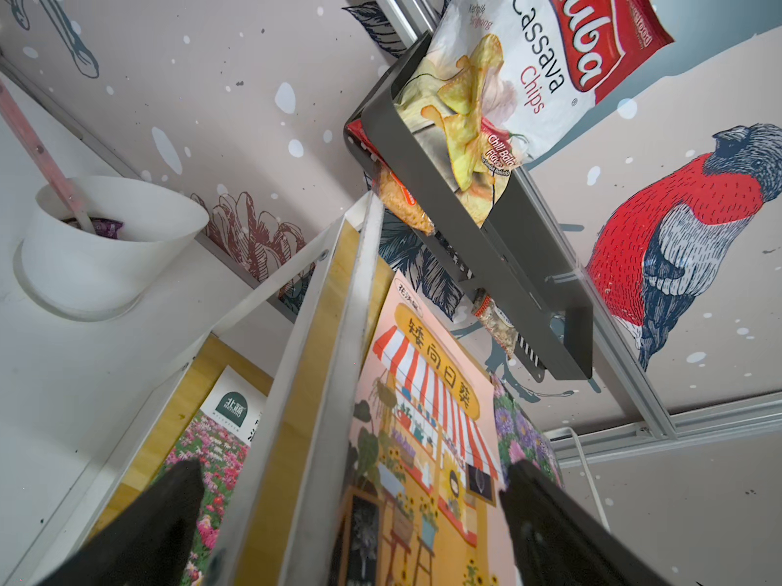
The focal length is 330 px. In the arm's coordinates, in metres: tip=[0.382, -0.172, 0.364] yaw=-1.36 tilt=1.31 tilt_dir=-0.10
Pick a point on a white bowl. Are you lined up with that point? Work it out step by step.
White bowl: at (103, 244)
Going straight down, the gripper lands at: (40, 546)
Gap right in the picture ≈ -0.078 m (as if seen from straight overhead; perspective puts the point's pixel right of the landing spot)
Gap up in the picture ≈ 0.174 m
Picture right, in the arm's axes = (cos(yaw), sin(yaw)) = (cos(-1.36), sin(-1.36)) = (0.209, -0.978)
Picture up, in the arm's axes = (-sin(yaw), cos(yaw)) = (0.978, 0.209)
Move = gap right × picture right + gap up × picture up = -0.078 × (0.209, -0.978) + 0.174 × (0.978, 0.209) = (0.154, 0.113) m
Goal = tip + move = (0.382, -0.172) + (0.154, 0.113) = (0.536, -0.059) m
Distance to move = √(0.154² + 0.113²) = 0.191 m
Lined up (within 0.02 m)? 0.191 ≥ 0.02, so no
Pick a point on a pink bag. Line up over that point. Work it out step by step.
Pink bag: at (424, 431)
Going straight down, the gripper lands at: (40, 546)
Gap right in the picture ≈ 0.075 m
Gap up in the picture ≈ 0.032 m
Picture right, in the arm's axes = (cos(yaw), sin(yaw)) = (cos(-1.36), sin(-1.36)) = (0.209, -0.978)
Picture up, in the arm's axes = (-sin(yaw), cos(yaw)) = (0.978, 0.209)
Move = gap right × picture right + gap up × picture up = 0.075 × (0.209, -0.978) + 0.032 × (0.978, 0.209) = (0.047, -0.067) m
Goal = tip + move = (0.382, -0.172) + (0.047, -0.067) = (0.429, -0.239) m
Distance to move = √(0.047² + (-0.067)²) = 0.082 m
Lined up to begin with (within 0.02 m)? 0.082 ≥ 0.02, so no
